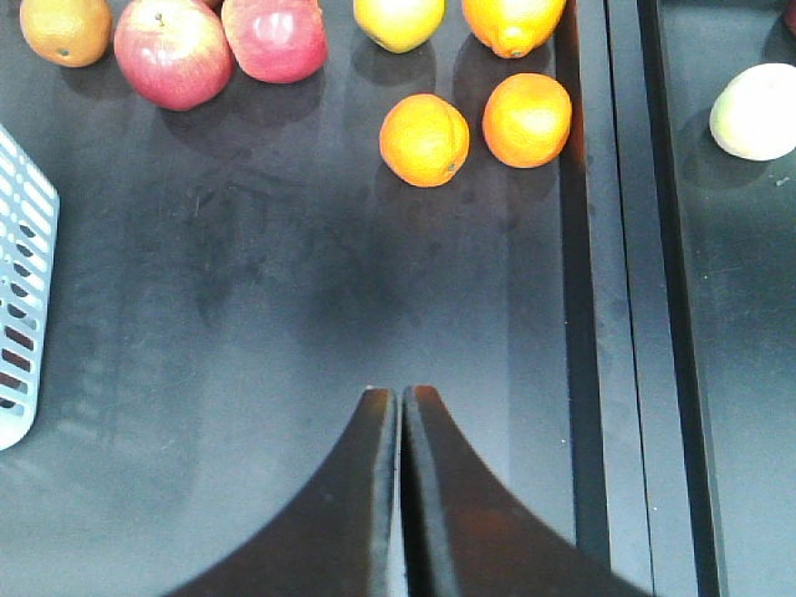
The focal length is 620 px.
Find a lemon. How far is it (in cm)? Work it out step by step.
Pixel: (399, 25)
Edges: (360, 26), (438, 26)
Apparent size = 438 - 360 = 78 px
Physical size ~ 7.1 cm
Depth = focal length * physical size / apparent size = 620 * 7.1 / 78 = 56.4 cm
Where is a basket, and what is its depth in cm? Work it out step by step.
Pixel: (29, 198)
Edges: (29, 161), (29, 428)
Apparent size = 428 - 161 = 267 px
Physical size ~ 20.1 cm
Depth = focal length * physical size / apparent size = 620 * 20.1 / 267 = 46.7 cm
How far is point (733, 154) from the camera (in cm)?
55.7
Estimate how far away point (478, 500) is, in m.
0.079
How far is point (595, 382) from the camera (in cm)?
42.9
